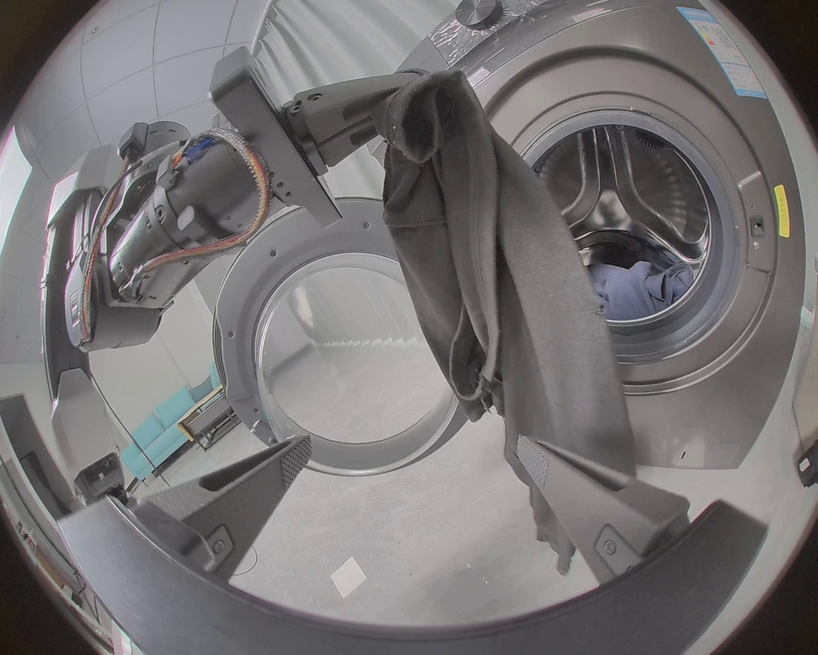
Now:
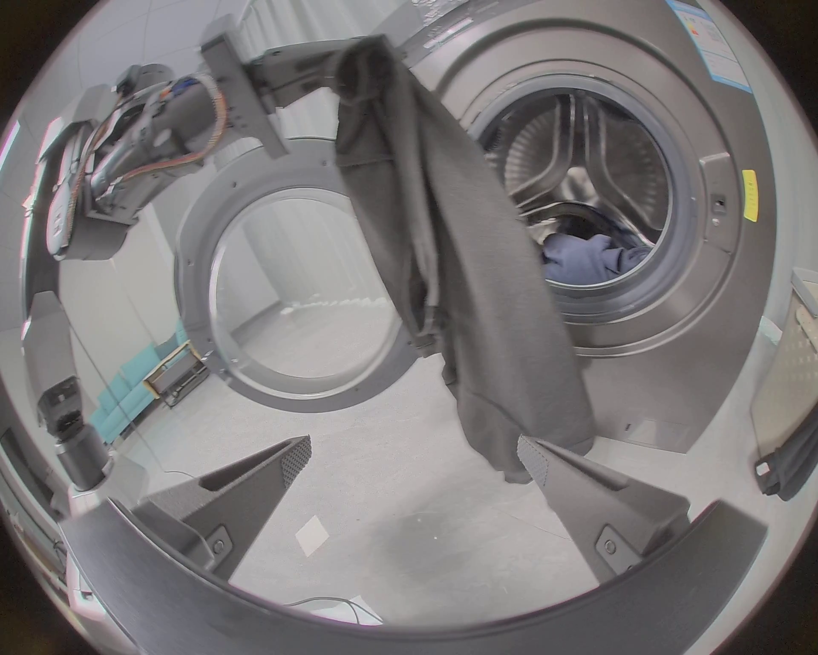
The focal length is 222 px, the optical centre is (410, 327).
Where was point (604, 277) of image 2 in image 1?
[651, 308]
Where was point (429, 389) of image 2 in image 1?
[480, 437]
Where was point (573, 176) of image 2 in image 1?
[604, 204]
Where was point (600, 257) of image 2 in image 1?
[644, 286]
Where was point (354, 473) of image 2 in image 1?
[404, 526]
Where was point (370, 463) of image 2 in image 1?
[421, 515]
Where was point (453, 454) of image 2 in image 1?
[508, 503]
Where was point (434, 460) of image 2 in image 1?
[489, 510]
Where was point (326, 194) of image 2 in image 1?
[375, 259]
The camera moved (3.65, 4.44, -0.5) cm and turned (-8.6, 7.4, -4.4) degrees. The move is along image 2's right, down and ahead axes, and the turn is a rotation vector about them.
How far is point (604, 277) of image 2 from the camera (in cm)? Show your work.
Match in image 1: (651, 308)
Lens distortion: too large to triangulate
Depth ≈ 32.3 cm
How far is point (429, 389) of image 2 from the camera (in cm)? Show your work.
Match in image 1: (480, 437)
Lens distortion: too large to triangulate
Depth ≈ 71.6 cm
